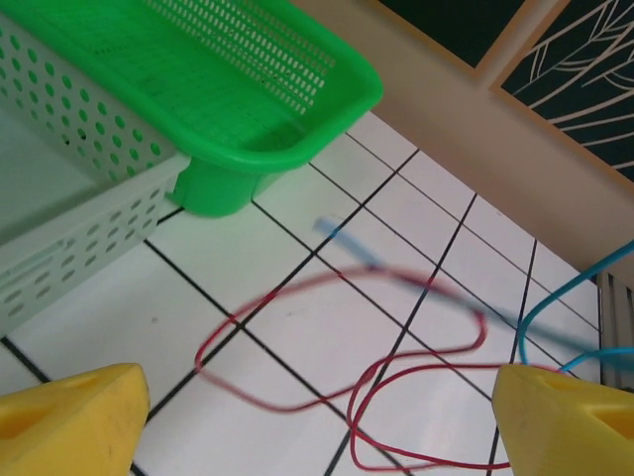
If this photo were rotated 180 degrees, would the white basket at pixel [89, 173] end up right of centre?
Answer: yes
Moving sideways, through which edge could the white basket at pixel [89, 173] leave the frame after the shorter trip: left or right?
Answer: left
